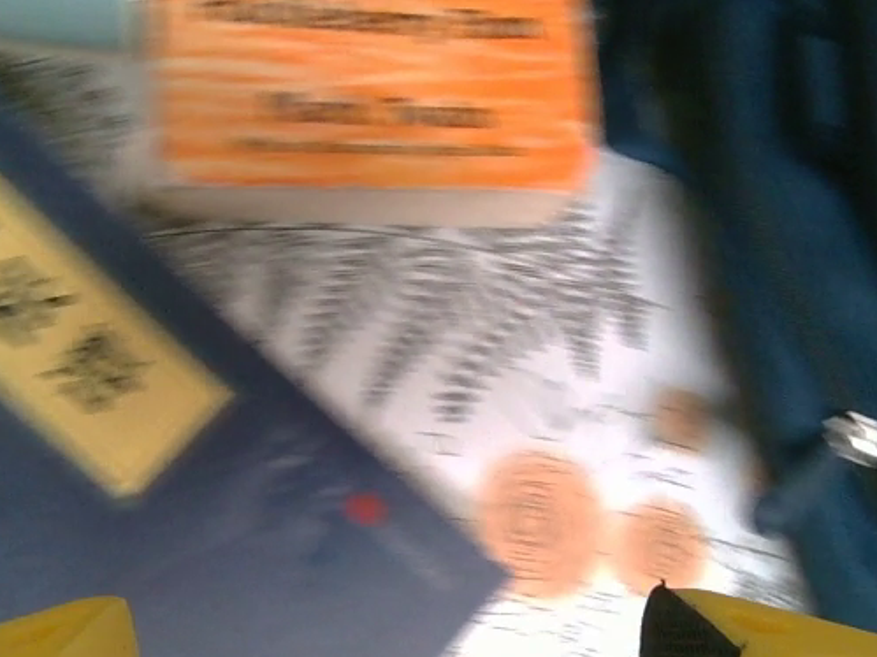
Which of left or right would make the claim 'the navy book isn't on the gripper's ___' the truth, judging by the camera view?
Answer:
right
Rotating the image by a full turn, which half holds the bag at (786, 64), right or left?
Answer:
right
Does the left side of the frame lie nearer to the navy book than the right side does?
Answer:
yes
